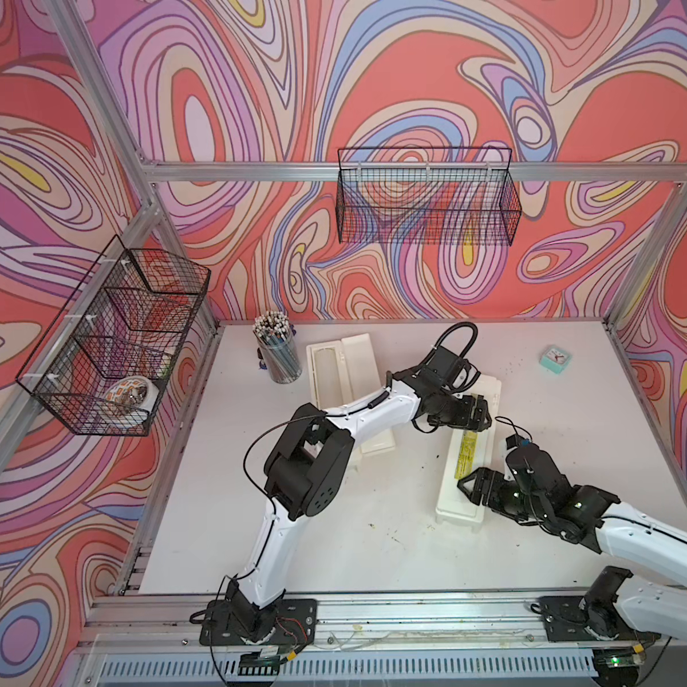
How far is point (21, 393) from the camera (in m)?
0.612
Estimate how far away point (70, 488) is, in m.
0.732
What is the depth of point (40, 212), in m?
0.667
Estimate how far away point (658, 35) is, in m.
0.749
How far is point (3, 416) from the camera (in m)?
0.588
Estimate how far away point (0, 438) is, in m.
0.567
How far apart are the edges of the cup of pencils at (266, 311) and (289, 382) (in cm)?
19.7
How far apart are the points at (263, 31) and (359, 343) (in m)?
0.646
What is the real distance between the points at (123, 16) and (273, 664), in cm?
113.8
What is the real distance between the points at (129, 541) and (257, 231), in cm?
75.3
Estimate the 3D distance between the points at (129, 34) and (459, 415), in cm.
91.1
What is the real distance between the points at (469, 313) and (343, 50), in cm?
71.6
